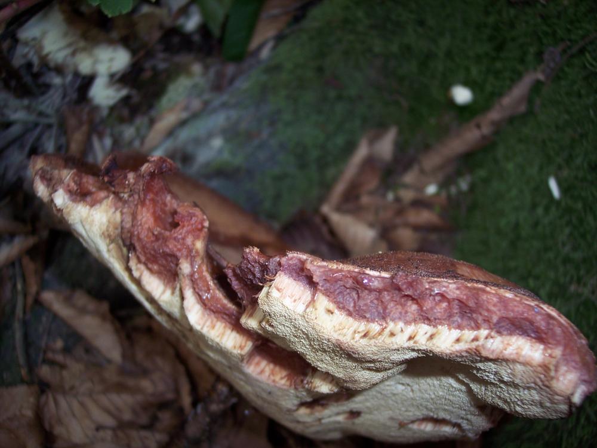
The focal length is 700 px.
[request] How do the twig near column 19, row 323 and the surface at column 489, row 131 compare, which is closer to the camera?
[reply] twig near column 19, row 323
[request] Which is further off, the surface at column 449, row 325 or the surface at column 571, row 219?
[reply] surface at column 571, row 219
[request] Can you estimate how far the surface at column 164, row 58 is from the twig near column 19, row 323? (Unit: mm) Leave out the unit.
[reply] 154
[request] How far back from the lens is the surface at column 164, row 58? (Unit: mm) Leave out the unit.
[reply] 368
[request] In the actual world, the surface at column 571, row 219 is how far from the surface at column 489, row 131? (Unit: mm) Leave out the unit.
[reply] 86
